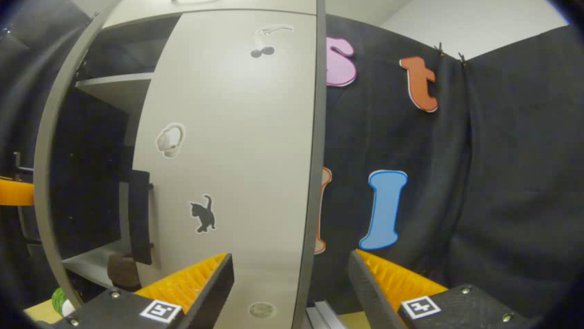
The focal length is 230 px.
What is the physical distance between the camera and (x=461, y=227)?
63.2 cm

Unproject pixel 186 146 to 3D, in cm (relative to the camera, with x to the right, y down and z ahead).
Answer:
(-13.7, -2.7, 26.2)

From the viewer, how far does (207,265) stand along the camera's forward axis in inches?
4.69

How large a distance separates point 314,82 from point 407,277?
287 mm

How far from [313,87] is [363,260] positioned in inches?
10.14

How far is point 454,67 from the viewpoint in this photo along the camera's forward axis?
73.0 centimetres

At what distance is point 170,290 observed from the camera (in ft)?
0.273

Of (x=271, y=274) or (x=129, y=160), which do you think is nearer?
(x=271, y=274)

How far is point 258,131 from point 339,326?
1.429 feet

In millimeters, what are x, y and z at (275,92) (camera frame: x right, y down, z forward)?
(-23, -111, 284)

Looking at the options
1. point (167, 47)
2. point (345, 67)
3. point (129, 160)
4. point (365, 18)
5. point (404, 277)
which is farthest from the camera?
point (365, 18)

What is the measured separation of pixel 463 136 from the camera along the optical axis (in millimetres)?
658

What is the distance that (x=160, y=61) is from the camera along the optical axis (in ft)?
0.864

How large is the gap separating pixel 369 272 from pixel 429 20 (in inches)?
78.53

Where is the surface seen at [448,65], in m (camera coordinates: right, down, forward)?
(0.718, -0.509, 0.723)

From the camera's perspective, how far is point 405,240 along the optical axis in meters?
0.654

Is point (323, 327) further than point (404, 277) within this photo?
Yes

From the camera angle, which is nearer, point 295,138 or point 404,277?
point 404,277

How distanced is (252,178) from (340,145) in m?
0.403

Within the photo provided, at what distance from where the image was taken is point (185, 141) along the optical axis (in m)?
0.262

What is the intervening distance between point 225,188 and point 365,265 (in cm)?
20.1

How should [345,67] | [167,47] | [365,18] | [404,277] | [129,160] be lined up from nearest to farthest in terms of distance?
[404,277], [167,47], [129,160], [345,67], [365,18]

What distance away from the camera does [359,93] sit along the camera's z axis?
63.6 cm
